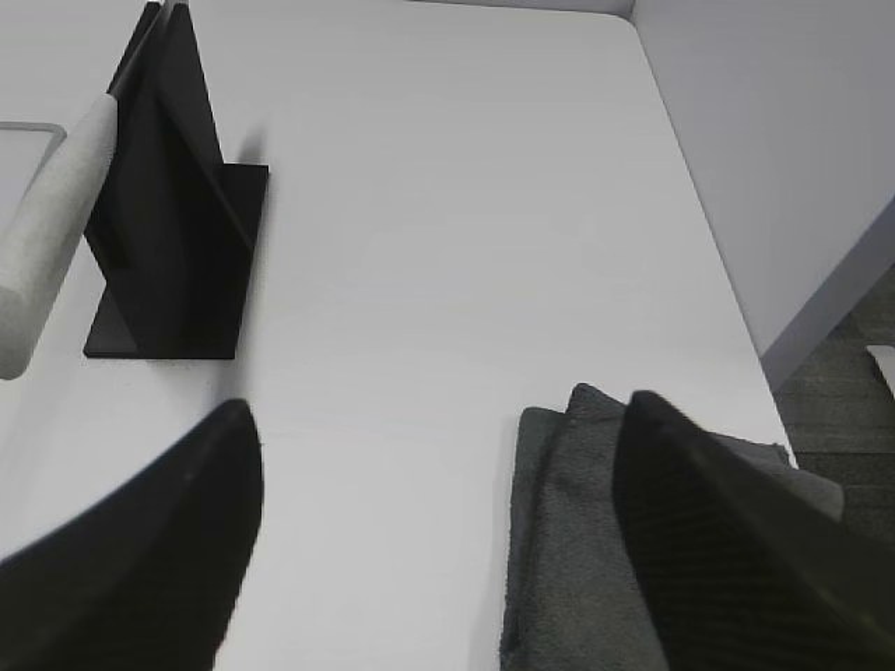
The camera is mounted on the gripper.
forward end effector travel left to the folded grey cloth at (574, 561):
14 cm
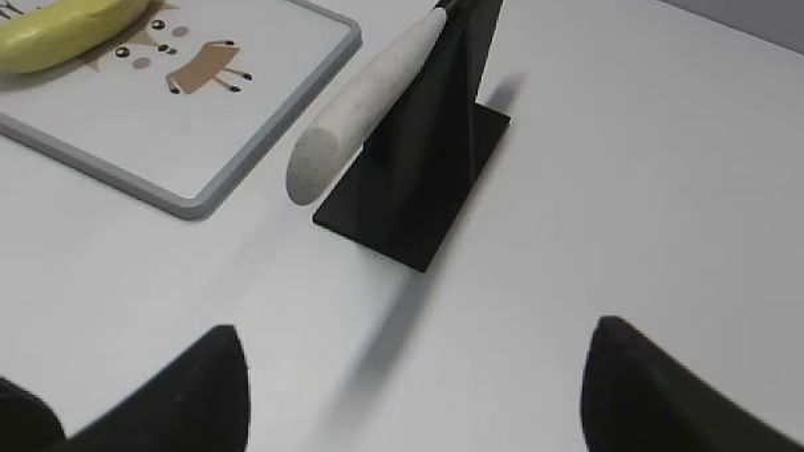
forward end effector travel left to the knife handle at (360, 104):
16 cm
